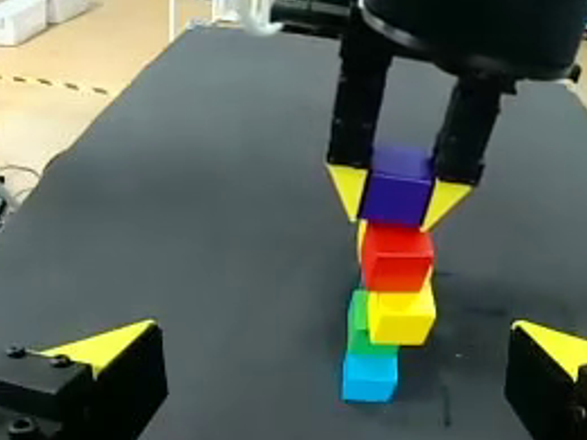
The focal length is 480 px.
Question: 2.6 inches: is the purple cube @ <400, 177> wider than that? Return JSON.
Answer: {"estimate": false}

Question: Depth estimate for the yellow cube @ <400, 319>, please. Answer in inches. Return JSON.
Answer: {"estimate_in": 9.5}

